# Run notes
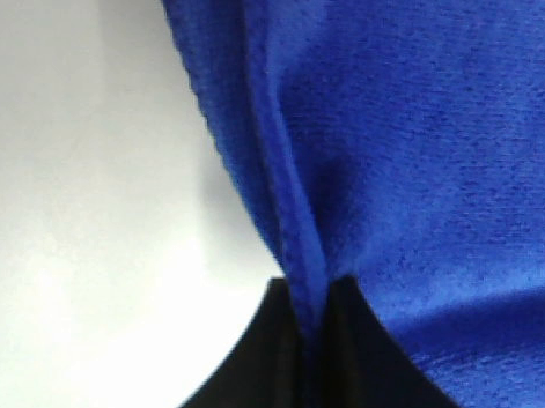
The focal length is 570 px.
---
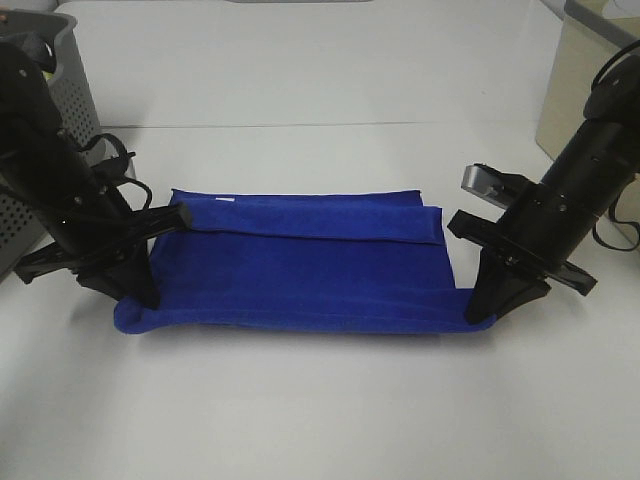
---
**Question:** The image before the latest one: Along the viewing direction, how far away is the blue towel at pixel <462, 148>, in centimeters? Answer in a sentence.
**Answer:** I'd say 12.9 cm.

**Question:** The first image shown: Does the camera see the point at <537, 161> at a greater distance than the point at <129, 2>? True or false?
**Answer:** True

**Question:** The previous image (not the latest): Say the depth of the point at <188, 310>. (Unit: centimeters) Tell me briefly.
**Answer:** 16.1 cm from the camera.

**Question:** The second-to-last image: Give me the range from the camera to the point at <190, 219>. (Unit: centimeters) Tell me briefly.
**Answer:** Looks like 14.6 cm.

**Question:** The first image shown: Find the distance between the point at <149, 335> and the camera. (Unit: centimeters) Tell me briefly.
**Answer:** Maybe 16.2 cm.

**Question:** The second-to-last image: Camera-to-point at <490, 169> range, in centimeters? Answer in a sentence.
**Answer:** It's roughly 13.4 cm from the lens.

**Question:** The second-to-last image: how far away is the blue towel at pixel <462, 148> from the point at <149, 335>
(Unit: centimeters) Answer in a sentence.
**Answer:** That's roughly 9.7 cm.

